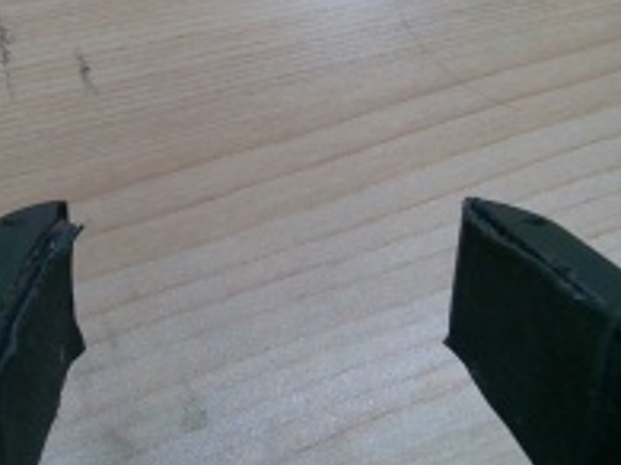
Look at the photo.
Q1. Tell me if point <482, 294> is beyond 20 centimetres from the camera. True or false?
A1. False.

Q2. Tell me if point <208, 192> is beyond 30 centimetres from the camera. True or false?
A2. False.

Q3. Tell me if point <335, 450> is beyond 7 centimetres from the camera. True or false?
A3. True.

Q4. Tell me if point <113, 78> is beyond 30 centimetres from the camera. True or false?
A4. False.

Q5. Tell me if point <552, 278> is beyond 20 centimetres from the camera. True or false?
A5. False.

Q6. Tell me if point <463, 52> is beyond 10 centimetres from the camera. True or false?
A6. True.

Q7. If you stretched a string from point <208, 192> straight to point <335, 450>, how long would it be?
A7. 6.7 centimetres.

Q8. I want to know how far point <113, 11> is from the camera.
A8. 19.6 centimetres.

